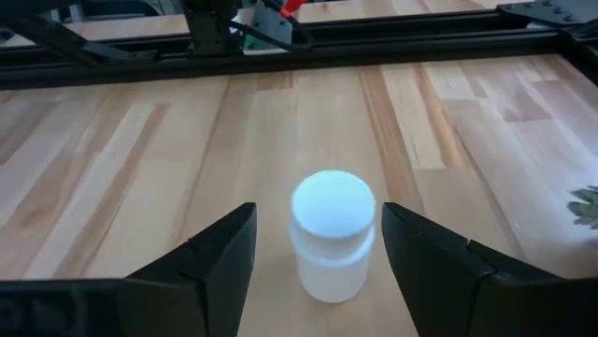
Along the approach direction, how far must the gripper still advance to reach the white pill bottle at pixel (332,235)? 0.7 centimetres
